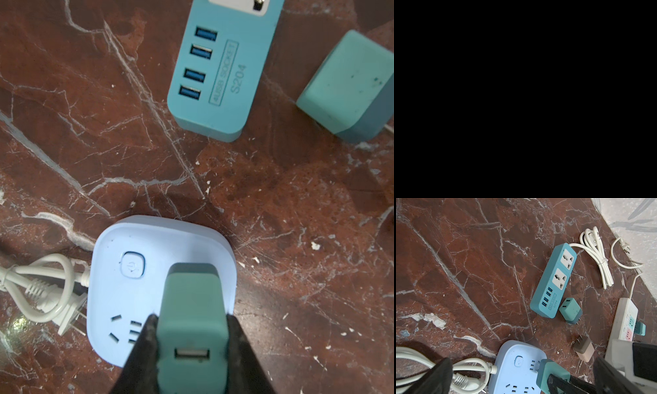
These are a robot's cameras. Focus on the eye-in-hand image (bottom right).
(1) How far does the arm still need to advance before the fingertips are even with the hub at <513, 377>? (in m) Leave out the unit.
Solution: 0.088
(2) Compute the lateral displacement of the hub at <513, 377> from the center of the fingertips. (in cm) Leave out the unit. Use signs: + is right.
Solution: -1.4
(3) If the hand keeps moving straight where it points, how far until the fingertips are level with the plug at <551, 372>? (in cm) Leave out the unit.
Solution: 8.1
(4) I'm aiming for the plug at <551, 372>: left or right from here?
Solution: right
